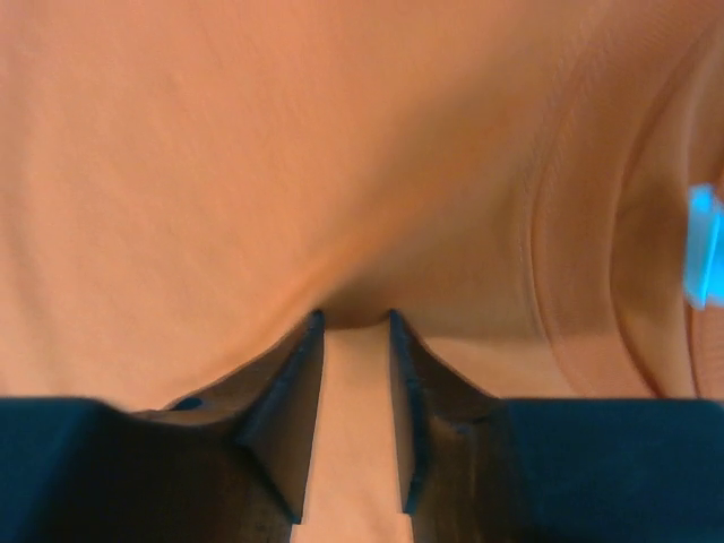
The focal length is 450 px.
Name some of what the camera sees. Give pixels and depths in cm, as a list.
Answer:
- blue label (703, 244): 12.3 cm

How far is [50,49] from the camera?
0.404 ft

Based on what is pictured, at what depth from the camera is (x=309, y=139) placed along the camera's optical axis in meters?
0.125

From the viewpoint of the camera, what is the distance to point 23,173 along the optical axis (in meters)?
0.143

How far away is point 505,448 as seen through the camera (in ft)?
0.103

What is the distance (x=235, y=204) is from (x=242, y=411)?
8.2cm

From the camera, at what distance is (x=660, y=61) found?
10.4cm

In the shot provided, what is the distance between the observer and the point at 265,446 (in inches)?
2.76

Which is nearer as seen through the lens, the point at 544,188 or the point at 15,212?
the point at 544,188

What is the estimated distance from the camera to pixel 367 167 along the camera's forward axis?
0.126 meters

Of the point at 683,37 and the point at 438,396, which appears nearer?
the point at 438,396

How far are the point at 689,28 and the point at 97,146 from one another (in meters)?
0.161

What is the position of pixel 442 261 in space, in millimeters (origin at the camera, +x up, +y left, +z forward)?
(2, -22, 137)

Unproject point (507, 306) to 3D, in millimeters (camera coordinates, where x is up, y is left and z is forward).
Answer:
(-11, -43, 141)

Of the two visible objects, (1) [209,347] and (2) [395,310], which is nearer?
(2) [395,310]

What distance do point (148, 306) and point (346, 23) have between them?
0.118m

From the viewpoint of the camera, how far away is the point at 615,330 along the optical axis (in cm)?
14.0
